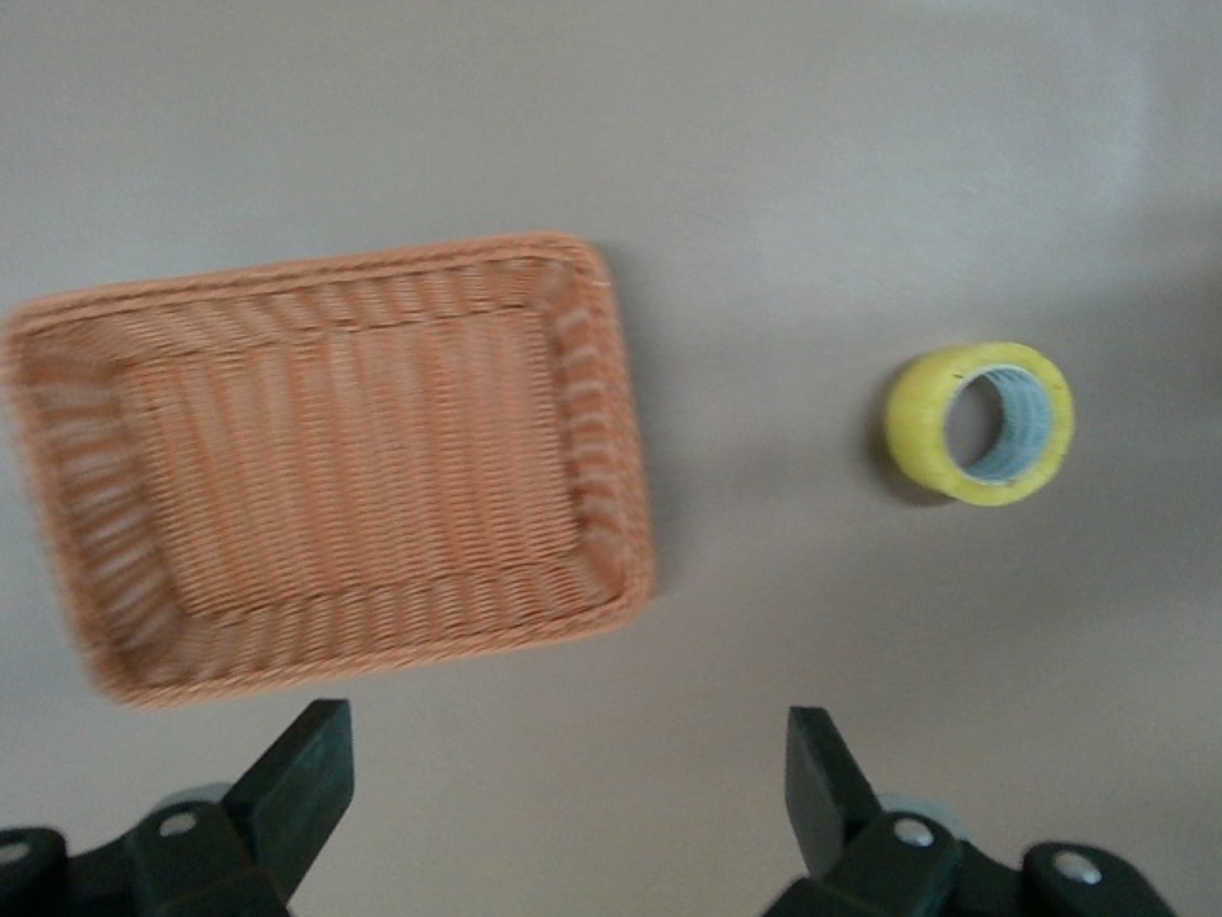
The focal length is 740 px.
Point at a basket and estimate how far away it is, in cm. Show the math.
Pixel: (611, 459)
Edges: (39, 512), (634, 414)
Size in pixels = √((634 - 39)² + (512 - 414)²) = 603 px
Physical size ≈ 34.6 cm
Distance from the camera = focal length · physical size / size in pixels = 740 · 34.6 / 603 = 42.5 cm
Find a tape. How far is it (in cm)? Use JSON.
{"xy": [976, 423], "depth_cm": 54.2}
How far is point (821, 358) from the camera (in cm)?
52.1
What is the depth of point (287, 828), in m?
0.122
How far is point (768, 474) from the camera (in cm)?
52.9
